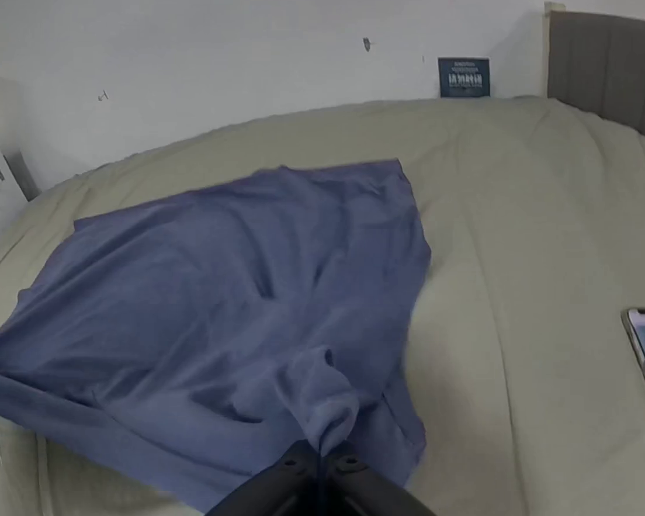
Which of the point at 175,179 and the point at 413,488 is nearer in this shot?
the point at 413,488

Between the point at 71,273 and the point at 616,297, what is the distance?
540 millimetres

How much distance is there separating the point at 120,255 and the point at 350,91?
959 mm

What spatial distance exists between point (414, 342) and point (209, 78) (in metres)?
1.126

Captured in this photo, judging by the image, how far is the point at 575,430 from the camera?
6.22 inches

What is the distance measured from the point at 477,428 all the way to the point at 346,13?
3.678 feet

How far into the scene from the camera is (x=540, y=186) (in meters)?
0.384

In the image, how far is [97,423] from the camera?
0.577ft

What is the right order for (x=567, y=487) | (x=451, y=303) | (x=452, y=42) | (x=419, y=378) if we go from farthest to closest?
(x=452, y=42)
(x=451, y=303)
(x=419, y=378)
(x=567, y=487)

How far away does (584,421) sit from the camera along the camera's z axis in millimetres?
161

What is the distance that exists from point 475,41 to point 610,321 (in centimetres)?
104.3

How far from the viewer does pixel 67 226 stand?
2.048ft

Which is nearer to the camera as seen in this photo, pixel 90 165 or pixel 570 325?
pixel 570 325

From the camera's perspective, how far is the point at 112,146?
45.39 inches

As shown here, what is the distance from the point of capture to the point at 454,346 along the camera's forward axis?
23.3 centimetres

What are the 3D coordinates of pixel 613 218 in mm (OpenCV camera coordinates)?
(365, -65, 313)

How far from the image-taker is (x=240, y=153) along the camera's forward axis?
69.3 cm

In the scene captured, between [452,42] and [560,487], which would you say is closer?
[560,487]

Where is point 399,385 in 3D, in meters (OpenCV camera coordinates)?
(0.051, 0.083, 0.202)

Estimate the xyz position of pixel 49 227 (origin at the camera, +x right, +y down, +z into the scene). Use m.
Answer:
(-0.708, -0.108, 0.676)

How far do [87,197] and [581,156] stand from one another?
1128 mm

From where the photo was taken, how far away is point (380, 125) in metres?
0.683

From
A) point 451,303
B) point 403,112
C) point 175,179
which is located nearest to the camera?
point 451,303
